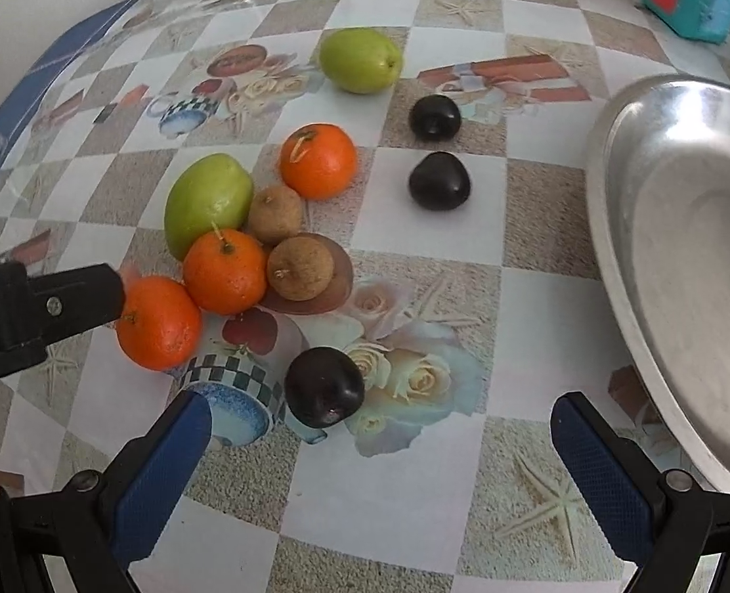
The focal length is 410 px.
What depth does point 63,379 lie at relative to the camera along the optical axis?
176 millimetres

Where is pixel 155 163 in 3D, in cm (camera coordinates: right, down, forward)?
(-13.8, -8.6, 22.8)

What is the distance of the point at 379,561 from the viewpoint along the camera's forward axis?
12.3cm

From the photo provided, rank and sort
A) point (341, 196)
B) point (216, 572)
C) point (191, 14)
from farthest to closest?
point (191, 14), point (341, 196), point (216, 572)

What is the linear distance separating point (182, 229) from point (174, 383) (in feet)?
0.225

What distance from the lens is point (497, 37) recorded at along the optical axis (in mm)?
221

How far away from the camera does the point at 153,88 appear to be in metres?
0.271

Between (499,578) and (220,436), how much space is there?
12.1cm

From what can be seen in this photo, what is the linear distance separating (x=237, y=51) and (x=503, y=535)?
35.0 cm

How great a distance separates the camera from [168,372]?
0.545 feet

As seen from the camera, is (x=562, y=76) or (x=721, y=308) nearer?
(x=721, y=308)

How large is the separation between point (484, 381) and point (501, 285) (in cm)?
4.0

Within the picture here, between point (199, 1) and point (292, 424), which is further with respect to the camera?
point (199, 1)

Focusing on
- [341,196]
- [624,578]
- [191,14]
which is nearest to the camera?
[624,578]

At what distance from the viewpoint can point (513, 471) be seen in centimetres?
12.8

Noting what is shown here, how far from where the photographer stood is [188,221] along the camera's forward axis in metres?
0.164

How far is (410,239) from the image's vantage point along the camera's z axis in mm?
173

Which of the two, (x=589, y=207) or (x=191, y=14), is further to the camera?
(x=191, y=14)

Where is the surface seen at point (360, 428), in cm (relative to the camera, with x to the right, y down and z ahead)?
(-0.2, 4.9, 14.4)

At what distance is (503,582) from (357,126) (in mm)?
224

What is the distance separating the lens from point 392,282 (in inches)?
6.54

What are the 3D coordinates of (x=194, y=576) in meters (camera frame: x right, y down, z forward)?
(-0.071, 0.117, 0.127)

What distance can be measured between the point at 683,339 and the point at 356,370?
137 millimetres
